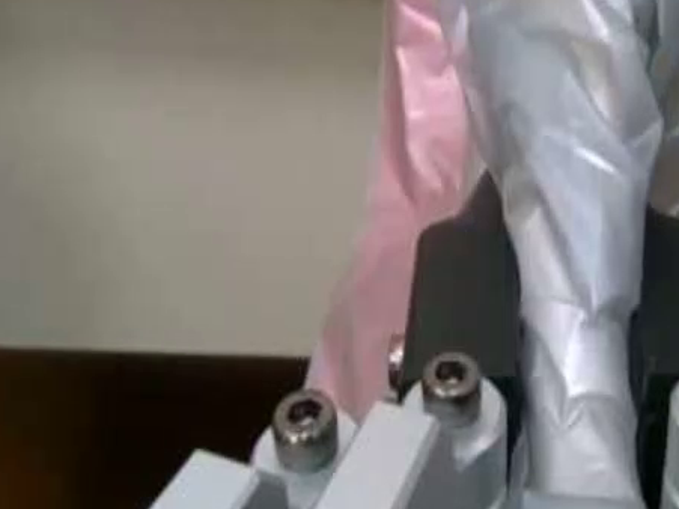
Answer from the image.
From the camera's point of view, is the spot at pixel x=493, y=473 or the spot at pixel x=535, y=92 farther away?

The spot at pixel x=535, y=92

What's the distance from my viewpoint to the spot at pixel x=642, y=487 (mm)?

85mm

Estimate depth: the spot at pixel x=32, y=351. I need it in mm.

352mm

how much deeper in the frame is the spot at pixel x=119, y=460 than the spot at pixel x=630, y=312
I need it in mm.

538mm

